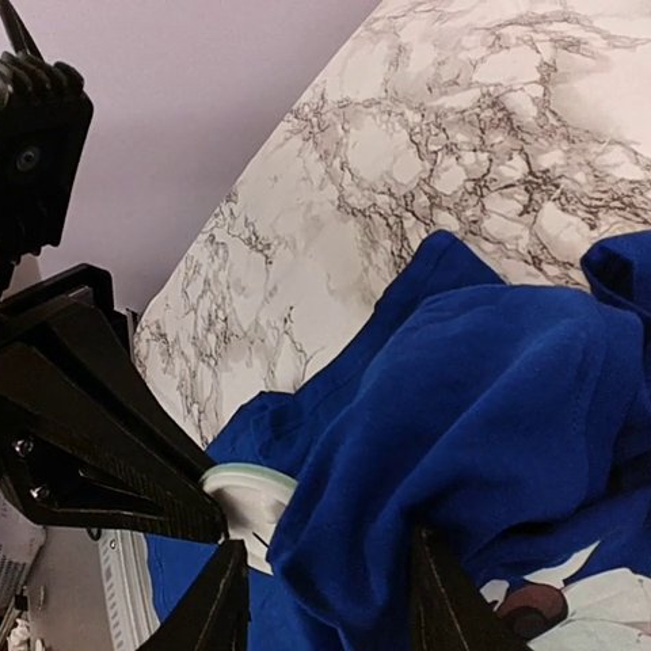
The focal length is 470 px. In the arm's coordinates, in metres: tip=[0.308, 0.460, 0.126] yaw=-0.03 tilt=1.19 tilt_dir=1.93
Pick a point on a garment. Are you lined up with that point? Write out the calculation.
Garment: pixel (567, 430)
Spot straight below the gripper: (327, 560)
Error right in the image ~ 0.048 m
Error up in the image ~ 0.025 m
Image right, in the arm's axes = (cos(yaw), sin(yaw)) = (cos(-0.03), sin(-0.03)) = (1.000, -0.030)
Image up, in the arm's axes = (-sin(yaw), cos(yaw)) = (0.030, 1.000)
Move = error right * image right + error up * image up = 0.048 * (1.000, -0.030) + 0.025 * (0.030, 1.000) = (0.049, 0.024) m
Goal = tip + move = (0.308, 0.460) + (0.049, 0.024) = (0.357, 0.484) m
Length of the move = sqrt(0.049**2 + 0.024**2) = 0.055 m
Lined up (within 0.02 m)? 0.055 >= 0.02, so no
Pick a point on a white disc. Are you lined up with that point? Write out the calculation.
White disc: pixel (254, 494)
Spot straight below the gripper: (327, 560)
Error right in the image ~ -0.018 m
Error up in the image ~ 0.017 m
Image right, in the arm's axes = (cos(yaw), sin(yaw)) = (cos(-0.03), sin(-0.03)) = (1.000, -0.030)
Image up, in the arm's axes = (-sin(yaw), cos(yaw)) = (0.030, 1.000)
Move = error right * image right + error up * image up = -0.018 * (1.000, -0.030) + 0.017 * (0.030, 1.000) = (-0.017, 0.018) m
Goal = tip + move = (0.308, 0.460) + (-0.017, 0.018) = (0.291, 0.478) m
Length of the move = sqrt((-0.017)**2 + 0.018**2) = 0.025 m
Lined up (within 0.02 m)? 0.025 >= 0.02, so no
